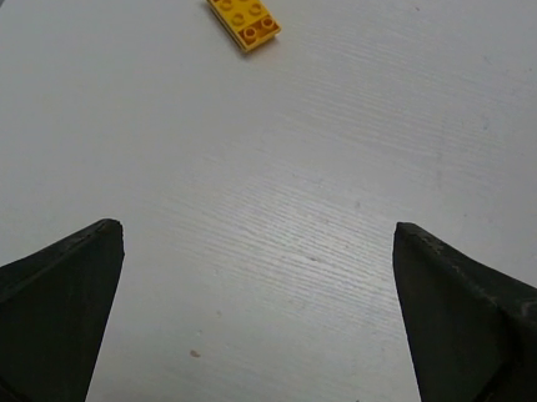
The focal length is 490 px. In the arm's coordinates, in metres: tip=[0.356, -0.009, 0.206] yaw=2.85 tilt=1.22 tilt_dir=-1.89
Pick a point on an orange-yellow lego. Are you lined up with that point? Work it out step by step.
Orange-yellow lego: at (242, 11)
Where the gripper would land, going straight down: (243, 295)
Offset right in the image: about -0.007 m
Offset up in the image: about 0.212 m
Image right, in the arm's axes = (cos(yaw), sin(yaw)) = (cos(2.85), sin(2.85)) = (-0.958, 0.287)
Image up, in the arm's axes = (-sin(yaw), cos(yaw)) = (-0.287, -0.958)
Move = offset right * image right + offset up * image up = -0.007 * (-0.958, 0.287) + 0.212 * (-0.287, -0.958) = (-0.054, -0.205) m
Goal = tip + move = (0.356, -0.009) + (-0.054, -0.205) = (0.302, -0.214) m
Length of the move = sqrt((-0.054)^2 + (-0.205)^2) = 0.212 m
Lined up (within 0.02 m)? 0.212 >= 0.02, so no
